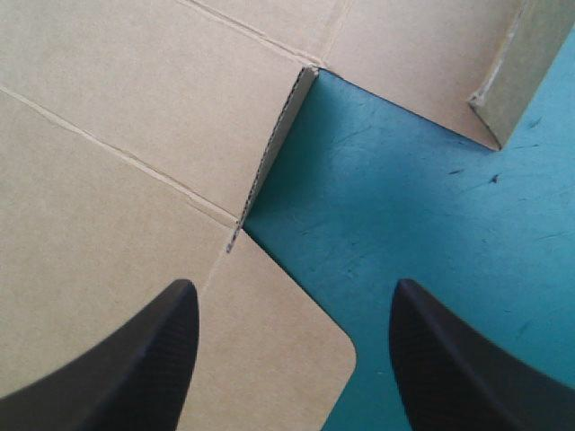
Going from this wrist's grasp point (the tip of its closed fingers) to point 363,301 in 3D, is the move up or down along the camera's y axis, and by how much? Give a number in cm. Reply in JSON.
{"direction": "down", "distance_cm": 2.9}

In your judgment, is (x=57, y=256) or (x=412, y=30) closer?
(x=412, y=30)

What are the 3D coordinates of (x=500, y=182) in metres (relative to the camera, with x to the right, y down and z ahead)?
(0.112, -0.006, 0.234)

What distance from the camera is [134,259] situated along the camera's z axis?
11.10 inches

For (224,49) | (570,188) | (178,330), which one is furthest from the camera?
(224,49)

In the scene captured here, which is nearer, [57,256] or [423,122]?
[423,122]

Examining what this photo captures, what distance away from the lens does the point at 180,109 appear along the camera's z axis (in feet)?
0.877

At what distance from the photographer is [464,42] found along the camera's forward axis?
0.231 metres

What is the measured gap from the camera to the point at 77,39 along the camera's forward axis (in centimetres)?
27.9

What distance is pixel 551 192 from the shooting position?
0.229 meters

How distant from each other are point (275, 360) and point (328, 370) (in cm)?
3.2

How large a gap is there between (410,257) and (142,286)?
16.6cm

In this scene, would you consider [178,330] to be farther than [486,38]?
No

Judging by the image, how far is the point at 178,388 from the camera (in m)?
0.104

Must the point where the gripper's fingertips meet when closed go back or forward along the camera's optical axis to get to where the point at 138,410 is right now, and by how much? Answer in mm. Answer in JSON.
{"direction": "back", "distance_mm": 43}

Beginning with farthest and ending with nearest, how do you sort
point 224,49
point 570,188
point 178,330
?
point 224,49, point 570,188, point 178,330

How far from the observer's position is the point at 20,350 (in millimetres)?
310

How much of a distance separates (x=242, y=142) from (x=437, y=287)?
0.449ft

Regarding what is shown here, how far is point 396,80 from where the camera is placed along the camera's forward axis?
0.240 m

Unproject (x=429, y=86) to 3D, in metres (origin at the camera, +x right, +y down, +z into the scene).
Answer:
(0.075, -0.057, 0.236)

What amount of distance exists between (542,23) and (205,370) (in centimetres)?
25.2

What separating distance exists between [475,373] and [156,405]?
0.061 meters

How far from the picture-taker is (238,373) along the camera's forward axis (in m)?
0.274

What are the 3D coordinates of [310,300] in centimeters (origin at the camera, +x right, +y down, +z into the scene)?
(1.4, 6.2, 26.0)

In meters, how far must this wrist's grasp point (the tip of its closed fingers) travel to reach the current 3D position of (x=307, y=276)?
0.139

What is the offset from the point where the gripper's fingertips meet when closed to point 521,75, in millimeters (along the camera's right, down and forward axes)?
(90, -79, 53)

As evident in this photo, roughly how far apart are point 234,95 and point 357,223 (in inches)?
4.04
